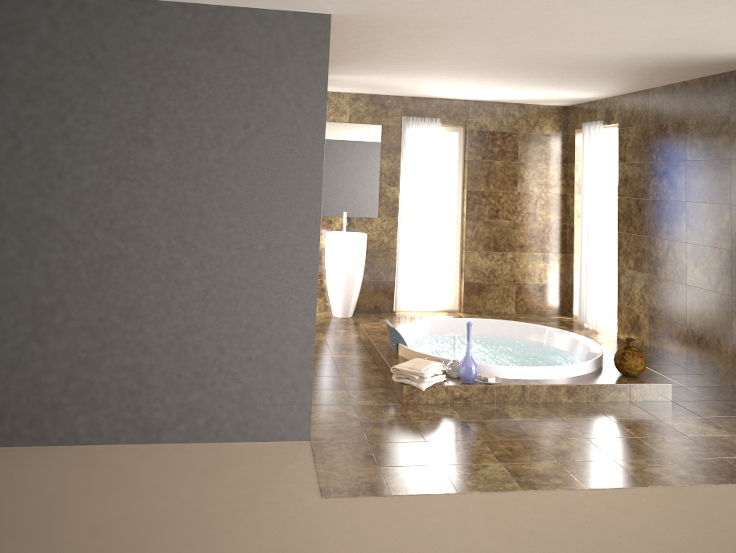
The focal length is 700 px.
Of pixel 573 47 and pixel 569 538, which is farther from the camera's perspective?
pixel 573 47

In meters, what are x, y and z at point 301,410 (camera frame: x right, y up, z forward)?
(-0.38, -0.75, 4.31)

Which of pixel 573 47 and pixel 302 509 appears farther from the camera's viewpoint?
pixel 573 47

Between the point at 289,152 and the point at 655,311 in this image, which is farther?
the point at 655,311

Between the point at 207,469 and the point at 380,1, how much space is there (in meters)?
2.62

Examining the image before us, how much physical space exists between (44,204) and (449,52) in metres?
2.99

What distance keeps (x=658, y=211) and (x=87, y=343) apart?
503 cm

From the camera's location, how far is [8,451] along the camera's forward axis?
401 cm

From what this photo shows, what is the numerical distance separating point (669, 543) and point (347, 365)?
3.04 meters

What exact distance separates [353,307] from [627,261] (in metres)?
2.91

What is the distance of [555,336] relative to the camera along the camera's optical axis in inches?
259

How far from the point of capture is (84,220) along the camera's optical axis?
156 inches

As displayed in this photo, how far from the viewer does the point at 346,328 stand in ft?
24.1

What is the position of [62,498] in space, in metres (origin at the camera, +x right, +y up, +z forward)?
(-1.39, -0.98, 3.53)

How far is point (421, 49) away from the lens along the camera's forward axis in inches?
197

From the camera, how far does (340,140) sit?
7893mm

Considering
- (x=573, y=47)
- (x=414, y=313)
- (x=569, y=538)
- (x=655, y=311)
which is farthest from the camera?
(x=414, y=313)

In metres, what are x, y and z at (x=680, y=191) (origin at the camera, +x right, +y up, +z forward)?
(2.78, 0.74, 6.17)

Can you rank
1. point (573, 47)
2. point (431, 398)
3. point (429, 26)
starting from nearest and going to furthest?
point (429, 26) → point (573, 47) → point (431, 398)

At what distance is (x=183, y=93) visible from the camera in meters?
3.94

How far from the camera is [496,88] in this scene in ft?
23.0

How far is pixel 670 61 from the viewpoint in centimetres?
508

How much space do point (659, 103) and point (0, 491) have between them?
19.2 ft
